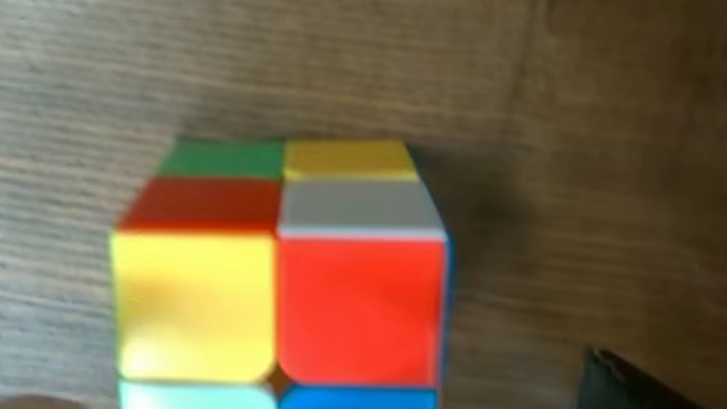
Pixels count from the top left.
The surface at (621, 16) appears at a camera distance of 14.4 cm.
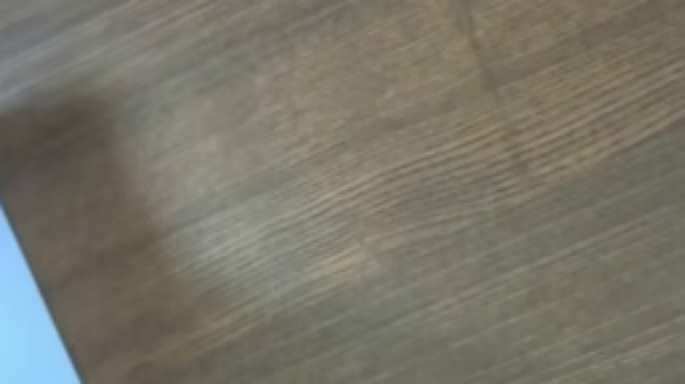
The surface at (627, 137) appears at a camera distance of 34.4 cm.
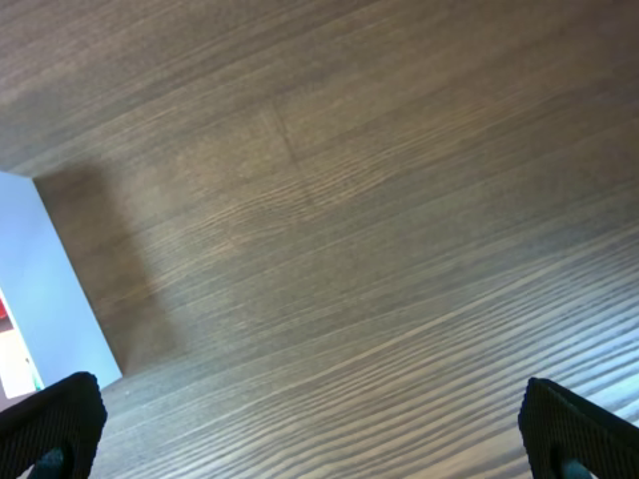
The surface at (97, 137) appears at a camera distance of 36.8 cm.
